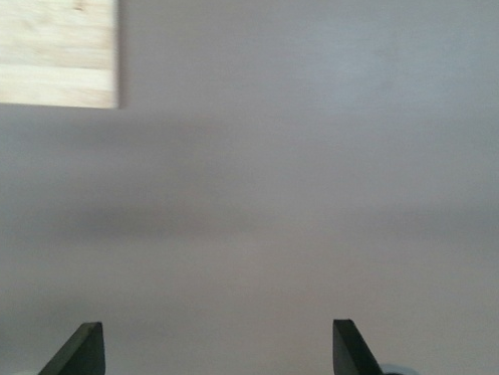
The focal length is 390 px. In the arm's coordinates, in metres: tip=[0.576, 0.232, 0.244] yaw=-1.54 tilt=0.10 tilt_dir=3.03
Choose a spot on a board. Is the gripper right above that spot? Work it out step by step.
Board: pixel (19, 14)
Spot straight below the gripper: (234, 192)
Offset right in the picture: about -0.195 m
Offset up in the picture: about 0.174 m
Picture right, in the arm's axes = (cos(yaw), sin(yaw)) = (cos(-1.54), sin(-1.54)) = (0.031, -1.000)
Picture up, in the arm's axes = (-sin(yaw), cos(yaw)) = (1.000, 0.031)
Move = offset right * picture right + offset up * picture up = -0.195 * (0.031, -1.000) + 0.174 * (1.000, 0.031) = (0.168, 0.200) m
Goal = tip + move = (0.576, 0.232) + (0.168, 0.200) = (0.744, 0.432) m
Length of the move = sqrt(0.168^2 + 0.200^2) = 0.261 m
Lined up (within 0.02 m)? 0.261 >= 0.02, so no
